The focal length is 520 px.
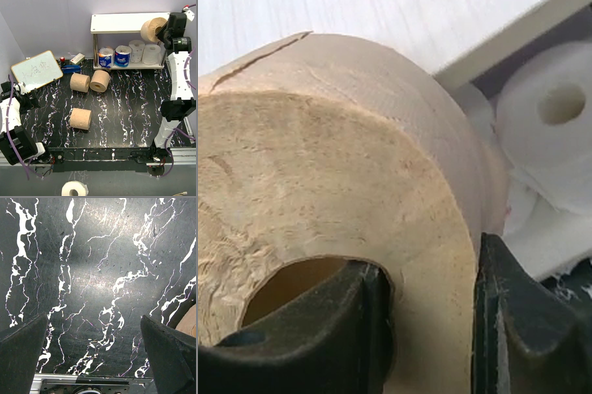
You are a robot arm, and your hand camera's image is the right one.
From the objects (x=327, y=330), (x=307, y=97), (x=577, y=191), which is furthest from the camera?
(x=577, y=191)

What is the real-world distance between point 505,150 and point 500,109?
0.131 feet

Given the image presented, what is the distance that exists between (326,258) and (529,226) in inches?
14.97

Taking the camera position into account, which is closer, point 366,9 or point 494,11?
point 494,11

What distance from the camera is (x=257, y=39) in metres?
0.299

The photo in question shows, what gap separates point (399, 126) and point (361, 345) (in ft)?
0.137

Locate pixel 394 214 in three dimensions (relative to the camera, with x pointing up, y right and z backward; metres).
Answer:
(-0.004, 0.000, -0.109)

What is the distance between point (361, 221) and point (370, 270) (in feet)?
0.035

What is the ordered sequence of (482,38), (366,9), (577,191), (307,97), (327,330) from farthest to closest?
(577,191) → (366,9) → (482,38) → (307,97) → (327,330)

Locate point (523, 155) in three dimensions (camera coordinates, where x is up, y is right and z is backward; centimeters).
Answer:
(3.2, 9.9, -38.8)

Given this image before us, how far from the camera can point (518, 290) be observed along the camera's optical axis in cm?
9.5

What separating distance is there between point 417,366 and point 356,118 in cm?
6.0

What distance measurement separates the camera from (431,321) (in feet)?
0.382

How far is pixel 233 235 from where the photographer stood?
0.375 feet

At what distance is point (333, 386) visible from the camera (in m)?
0.068

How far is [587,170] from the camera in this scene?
358 millimetres

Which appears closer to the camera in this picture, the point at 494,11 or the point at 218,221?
the point at 218,221

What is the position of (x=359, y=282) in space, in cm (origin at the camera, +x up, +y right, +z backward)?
(-1.7, -0.7, -10.2)

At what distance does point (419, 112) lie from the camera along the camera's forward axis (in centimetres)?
11.9

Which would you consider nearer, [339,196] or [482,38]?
[339,196]

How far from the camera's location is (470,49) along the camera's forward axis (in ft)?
0.719

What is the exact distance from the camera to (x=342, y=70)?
4.66 inches
